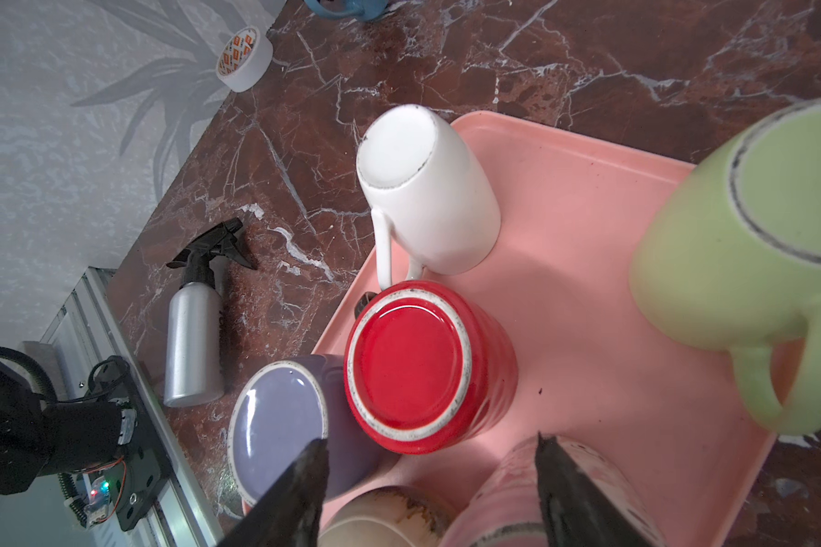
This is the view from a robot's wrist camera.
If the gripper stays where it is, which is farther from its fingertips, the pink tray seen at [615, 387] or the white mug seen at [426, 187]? The pink tray.
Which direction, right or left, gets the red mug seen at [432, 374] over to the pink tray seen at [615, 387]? Right.
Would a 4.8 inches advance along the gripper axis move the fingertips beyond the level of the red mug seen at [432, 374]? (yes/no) Yes.
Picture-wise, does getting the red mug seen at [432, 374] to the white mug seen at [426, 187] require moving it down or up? Up.
